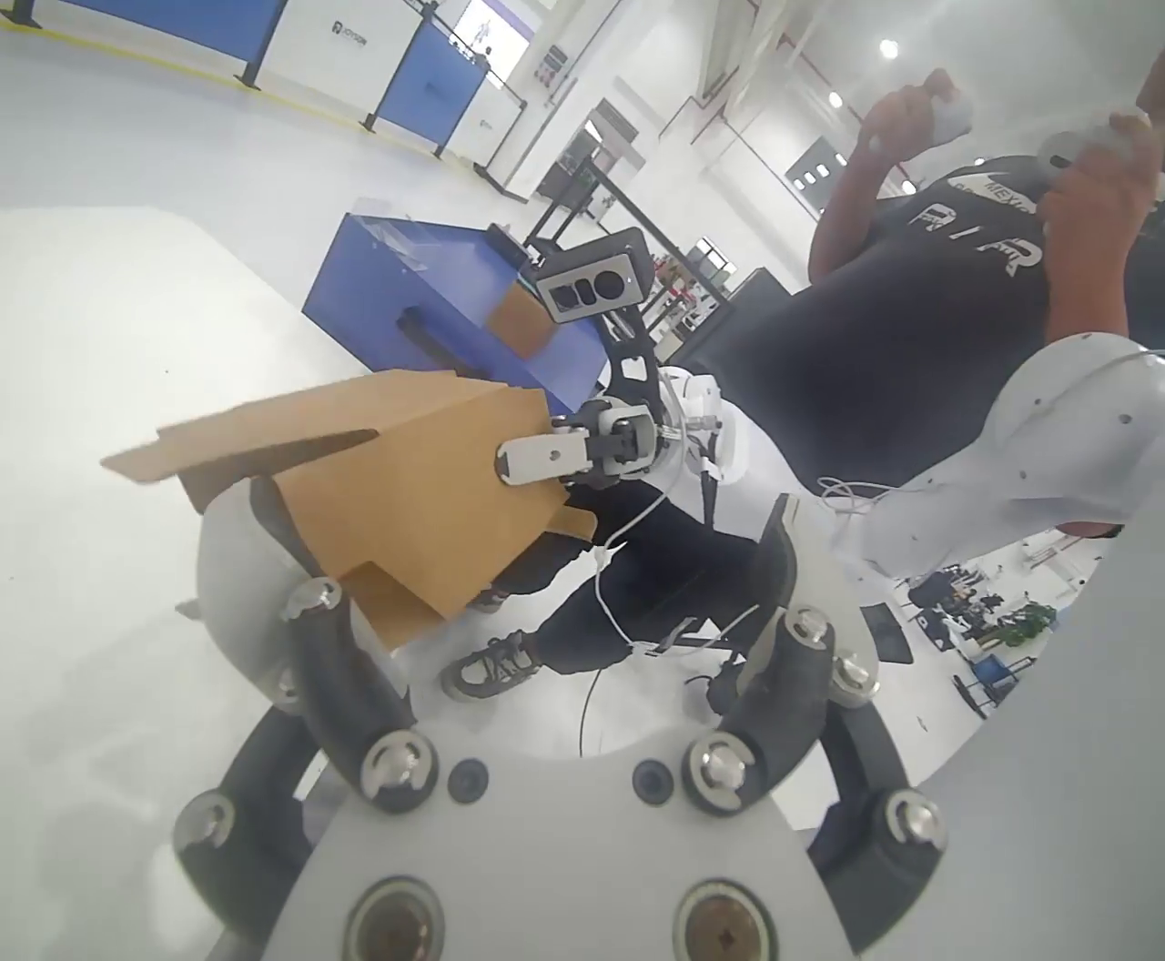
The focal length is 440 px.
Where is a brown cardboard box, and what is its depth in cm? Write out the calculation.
Pixel: (520, 321)
Edge pixels: (500, 303), (546, 344)
Apparent size = sqrt((546 - 500)^2 + (344 - 303)^2) = 62 px
True size: about 8.9 cm
Distance = focal length * true size / apparent size = 440 * 8.9 / 62 = 63.2 cm
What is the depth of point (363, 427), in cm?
15.1
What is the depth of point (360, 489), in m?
0.146
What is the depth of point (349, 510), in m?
0.143
